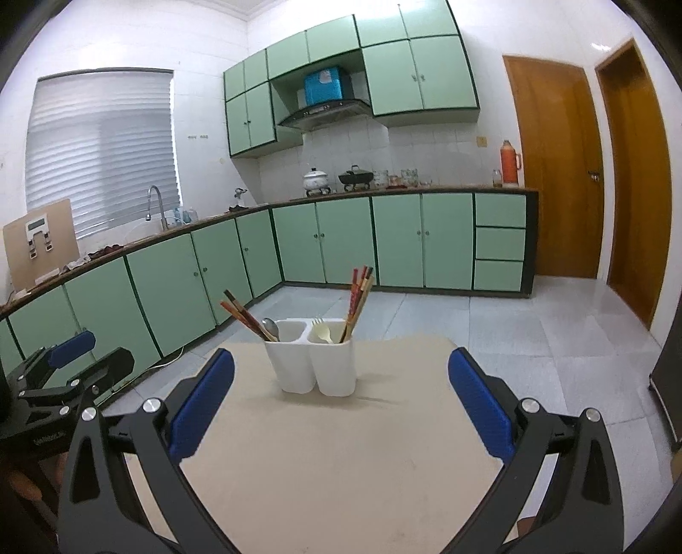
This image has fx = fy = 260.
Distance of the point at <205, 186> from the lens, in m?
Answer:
approx. 2.137 m
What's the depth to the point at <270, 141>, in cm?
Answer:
approx. 210.8 cm
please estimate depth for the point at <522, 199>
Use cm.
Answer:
approx. 136.5 cm
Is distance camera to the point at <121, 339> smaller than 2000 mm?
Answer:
yes
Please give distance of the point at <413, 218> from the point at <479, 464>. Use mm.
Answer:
approx. 1684 mm
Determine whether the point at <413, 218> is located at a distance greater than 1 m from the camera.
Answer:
yes
